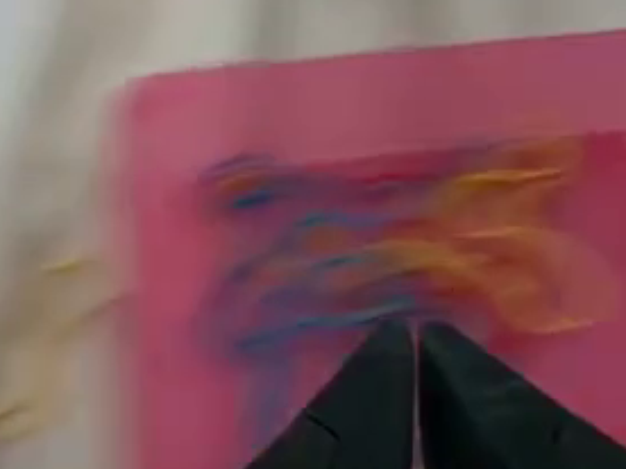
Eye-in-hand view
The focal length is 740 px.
Input: How far is pixel <248, 137> from where the picture was taken, in m? Number only.
Output: 0.331
Input: How far is pixel <357, 193> from where the picture was taken, in m? Number only.
Output: 0.330
Input: How far is pixel <205, 121> from where the picture was taken, in m? Number only.
Output: 0.316
Input: How far is pixel <364, 94> from where the picture was taken, in m? Number only.
Output: 0.310
Input: How far is pixel <468, 232> from where the picture was taken, in m? Number only.
Output: 0.321
Input: How far is pixel <563, 440> from where the picture was taken, in m? Number only.
Output: 0.068
Input: What is the depth value of pixel <382, 345>, in m? Number only.
Output: 0.097
Input: What's the 3D distance pixel <468, 232> to pixel <357, 193>, in m? Number only.
Output: 0.052
